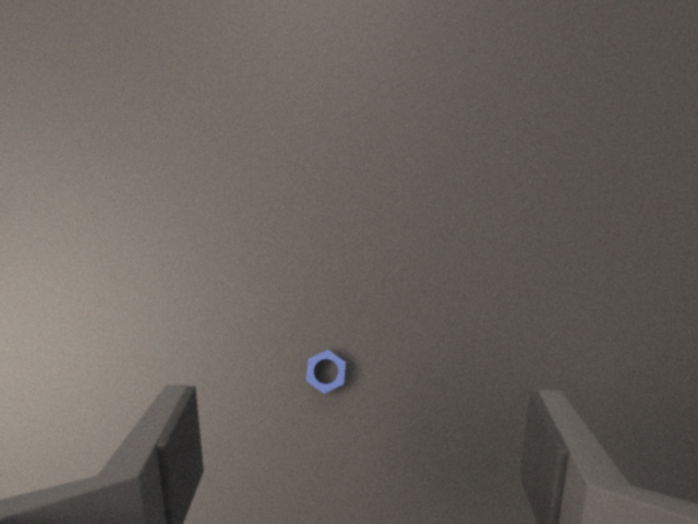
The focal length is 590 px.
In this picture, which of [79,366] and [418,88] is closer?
[79,366]

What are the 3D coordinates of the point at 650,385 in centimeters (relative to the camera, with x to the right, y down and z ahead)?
(10.8, 4.4, 21.1)

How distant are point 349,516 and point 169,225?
0.396 feet

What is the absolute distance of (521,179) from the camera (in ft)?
0.730

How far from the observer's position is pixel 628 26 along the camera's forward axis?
23.5cm

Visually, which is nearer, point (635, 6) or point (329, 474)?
point (329, 474)

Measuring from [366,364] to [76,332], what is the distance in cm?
10.3

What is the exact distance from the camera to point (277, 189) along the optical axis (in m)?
0.219

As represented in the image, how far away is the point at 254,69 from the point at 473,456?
0.164 meters

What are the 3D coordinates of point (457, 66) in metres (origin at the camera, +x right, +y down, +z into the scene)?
(0.042, -0.076, 0.229)

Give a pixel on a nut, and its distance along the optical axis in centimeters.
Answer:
[325, 385], 20.1 centimeters

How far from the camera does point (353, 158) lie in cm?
22.2

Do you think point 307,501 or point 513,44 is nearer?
point 307,501

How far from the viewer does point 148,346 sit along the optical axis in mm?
208

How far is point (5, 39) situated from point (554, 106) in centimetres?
21.2

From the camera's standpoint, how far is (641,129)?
0.228 meters

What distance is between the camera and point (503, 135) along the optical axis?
0.225m

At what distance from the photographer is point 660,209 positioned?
0.730 feet
